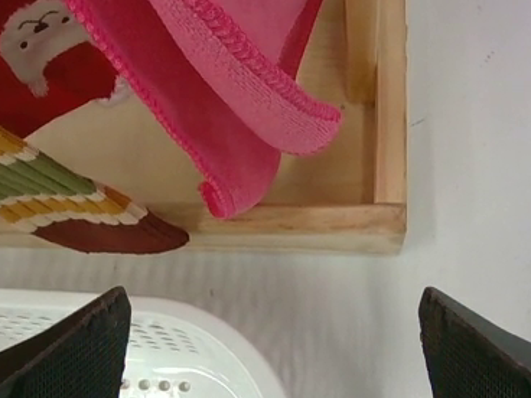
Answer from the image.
- the plain pink cloth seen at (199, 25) left/right of gripper: left
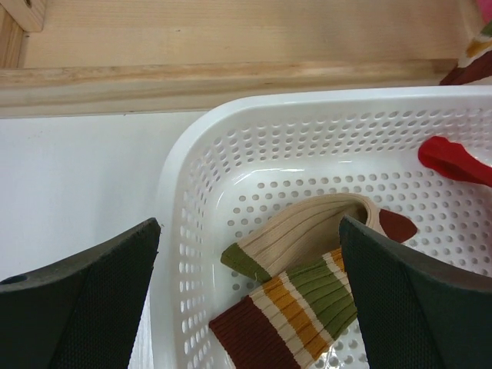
- the red sock seen at (441, 155) left/right of gripper: right
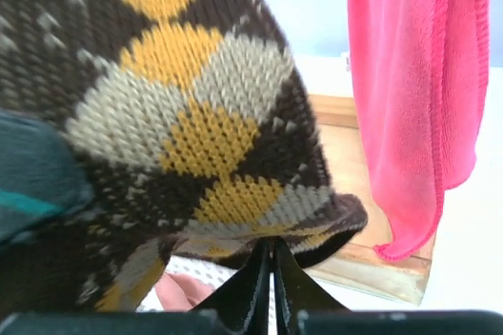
- the pink cloth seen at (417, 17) left/right of gripper: right
